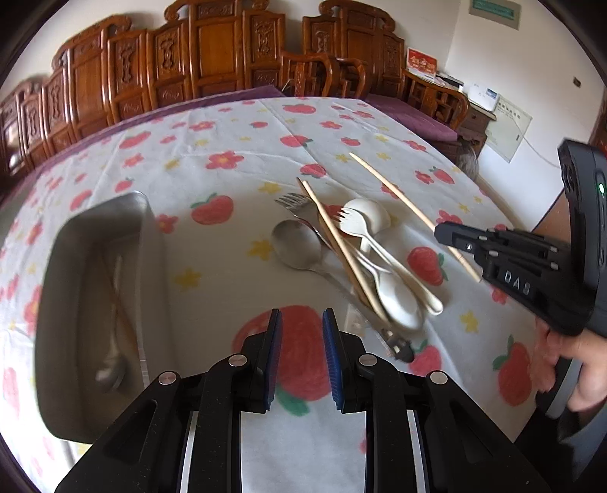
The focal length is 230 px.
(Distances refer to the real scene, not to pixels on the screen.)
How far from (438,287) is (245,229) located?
204 mm

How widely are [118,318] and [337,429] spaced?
0.653 feet

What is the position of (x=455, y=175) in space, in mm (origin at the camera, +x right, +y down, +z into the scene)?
(298, -162, 365)

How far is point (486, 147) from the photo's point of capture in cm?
117.5

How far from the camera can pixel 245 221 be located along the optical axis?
233 millimetres

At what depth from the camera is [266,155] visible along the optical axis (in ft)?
1.039

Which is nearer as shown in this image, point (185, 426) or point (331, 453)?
point (185, 426)

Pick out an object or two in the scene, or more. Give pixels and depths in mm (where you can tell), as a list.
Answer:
- spoon (114,360): 131 mm
- metal tray (99,303)
- white fork (357,228): 213 mm
- metal fork (294,203): 244 mm

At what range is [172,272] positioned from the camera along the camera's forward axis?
0.620ft

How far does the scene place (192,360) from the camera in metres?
0.148

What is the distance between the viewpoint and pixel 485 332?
0.584ft

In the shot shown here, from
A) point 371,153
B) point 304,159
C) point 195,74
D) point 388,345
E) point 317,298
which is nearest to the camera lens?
point 388,345

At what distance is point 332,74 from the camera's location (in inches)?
21.96

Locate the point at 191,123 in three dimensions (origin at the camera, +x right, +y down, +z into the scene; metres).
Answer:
(-0.237, -0.287, 0.394)

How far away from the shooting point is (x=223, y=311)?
0.571 ft

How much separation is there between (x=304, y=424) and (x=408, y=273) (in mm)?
152

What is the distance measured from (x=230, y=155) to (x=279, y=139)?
93 millimetres

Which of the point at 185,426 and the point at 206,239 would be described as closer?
the point at 185,426
